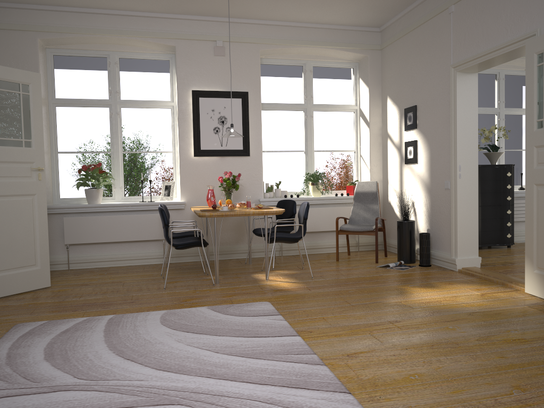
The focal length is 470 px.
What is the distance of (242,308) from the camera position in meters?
3.83

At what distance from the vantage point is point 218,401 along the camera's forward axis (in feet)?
7.21

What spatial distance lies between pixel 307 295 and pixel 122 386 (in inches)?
84.1

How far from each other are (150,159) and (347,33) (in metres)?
3.27

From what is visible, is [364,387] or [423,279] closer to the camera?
[364,387]

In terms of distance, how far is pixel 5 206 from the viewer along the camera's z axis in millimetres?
4430

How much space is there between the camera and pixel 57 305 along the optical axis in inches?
162

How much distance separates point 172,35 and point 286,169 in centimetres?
239

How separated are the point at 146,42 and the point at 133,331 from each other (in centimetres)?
412

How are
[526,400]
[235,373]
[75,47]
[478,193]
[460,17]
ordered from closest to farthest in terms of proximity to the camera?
[526,400] → [235,373] → [460,17] → [75,47] → [478,193]

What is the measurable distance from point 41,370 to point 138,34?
179 inches

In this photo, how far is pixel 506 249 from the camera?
6.65 meters

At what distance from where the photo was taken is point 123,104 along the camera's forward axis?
631 cm

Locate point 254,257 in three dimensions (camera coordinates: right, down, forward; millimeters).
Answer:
(-494, 732, 6448)

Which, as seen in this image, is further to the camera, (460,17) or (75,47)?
(75,47)

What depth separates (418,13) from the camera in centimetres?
580

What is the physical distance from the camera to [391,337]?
121 inches

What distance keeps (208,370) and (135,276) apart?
304 centimetres

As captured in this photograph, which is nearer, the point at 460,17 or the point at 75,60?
the point at 460,17

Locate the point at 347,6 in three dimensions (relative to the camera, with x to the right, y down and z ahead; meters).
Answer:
(0.70, -2.47, 5.87)

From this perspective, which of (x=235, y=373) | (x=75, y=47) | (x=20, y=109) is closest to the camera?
(x=235, y=373)

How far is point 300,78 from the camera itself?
22.8ft

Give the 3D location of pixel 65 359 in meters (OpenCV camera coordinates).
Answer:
(-1.34, 0.92, 2.78)
